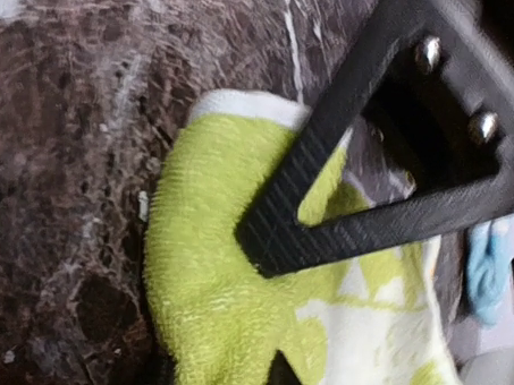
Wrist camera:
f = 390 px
Prompt: To bring the light blue dotted cloth at (489, 259) to the towel at (355, 327), is the motion to the right or to the left in the image?
Response: left

Prompt: would the towel at (355, 327) travel farther from the camera or closer to it on its way to the light blue dotted cloth at (489, 259)?
Response: farther

